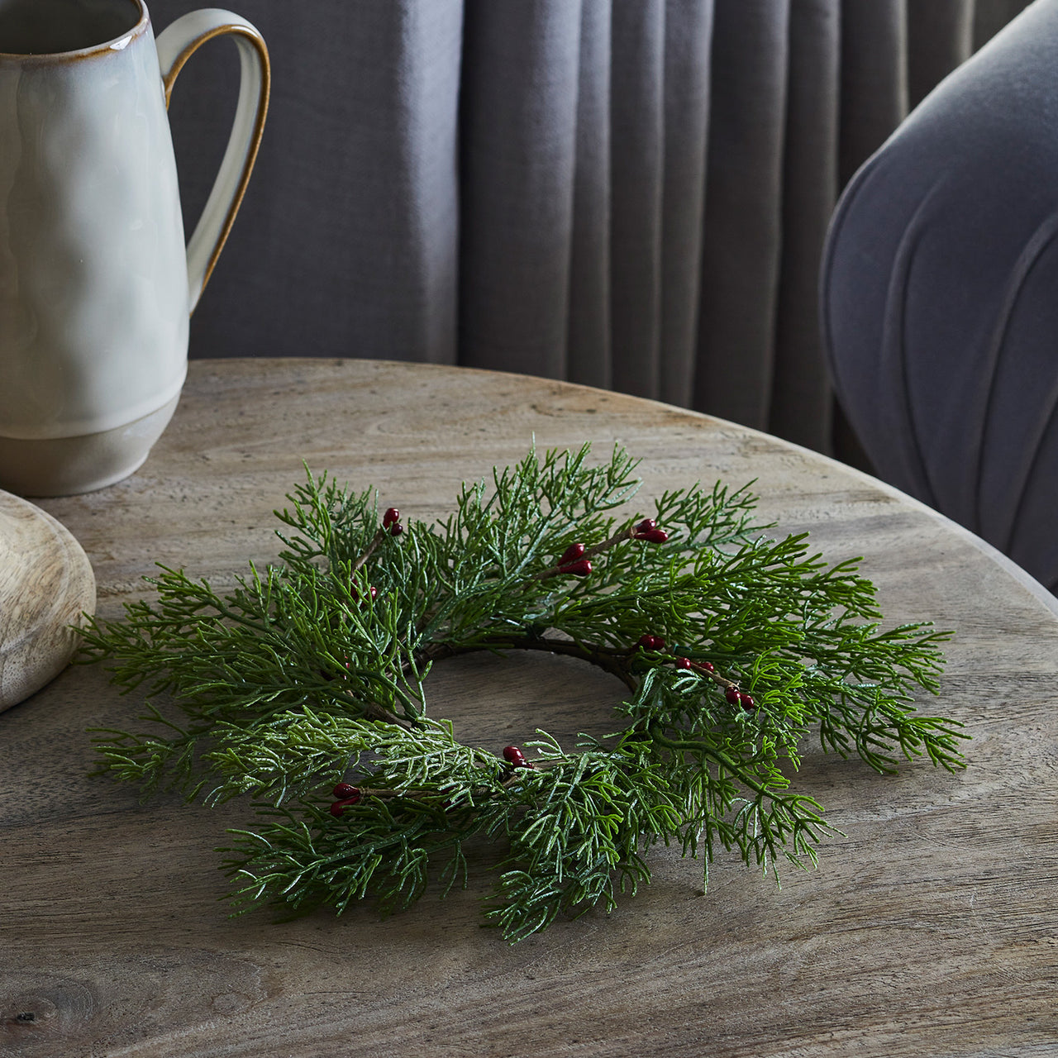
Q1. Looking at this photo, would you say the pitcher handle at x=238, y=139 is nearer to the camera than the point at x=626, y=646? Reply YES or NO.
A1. NO

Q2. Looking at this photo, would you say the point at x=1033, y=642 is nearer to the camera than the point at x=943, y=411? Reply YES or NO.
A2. YES

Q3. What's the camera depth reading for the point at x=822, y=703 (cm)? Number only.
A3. 63.6

